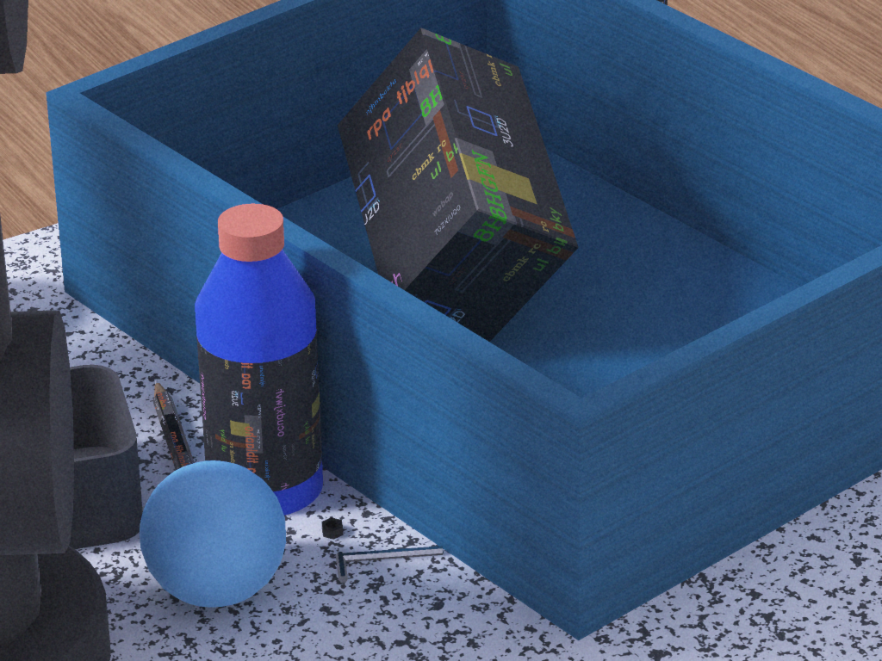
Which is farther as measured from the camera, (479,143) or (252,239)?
(479,143)

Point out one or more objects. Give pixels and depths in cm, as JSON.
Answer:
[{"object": "box", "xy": [456, 182], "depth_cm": 160.1}, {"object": "bottle", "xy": [260, 359], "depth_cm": 149.8}]

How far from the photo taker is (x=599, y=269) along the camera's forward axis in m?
1.725

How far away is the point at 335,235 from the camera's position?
176.0cm

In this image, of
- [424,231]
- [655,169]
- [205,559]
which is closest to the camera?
[205,559]

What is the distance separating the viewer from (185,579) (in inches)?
57.29

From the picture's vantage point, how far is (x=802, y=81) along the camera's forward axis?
65.07 inches

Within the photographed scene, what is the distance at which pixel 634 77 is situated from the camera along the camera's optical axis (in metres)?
1.751

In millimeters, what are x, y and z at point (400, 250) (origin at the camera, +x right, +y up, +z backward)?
(-20, 40, -1625)

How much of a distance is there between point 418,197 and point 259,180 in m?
0.167

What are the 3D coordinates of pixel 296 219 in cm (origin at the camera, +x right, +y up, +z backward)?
(-7.9, 6.1, -177.5)

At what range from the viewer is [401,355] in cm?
149.0

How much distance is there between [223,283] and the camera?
1494 mm

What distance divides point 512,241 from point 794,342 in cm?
18.2

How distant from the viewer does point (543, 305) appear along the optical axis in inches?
66.77

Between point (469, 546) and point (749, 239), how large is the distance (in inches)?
12.04

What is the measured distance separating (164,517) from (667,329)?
1.105 feet

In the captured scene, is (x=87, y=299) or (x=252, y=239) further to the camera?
(x=87, y=299)
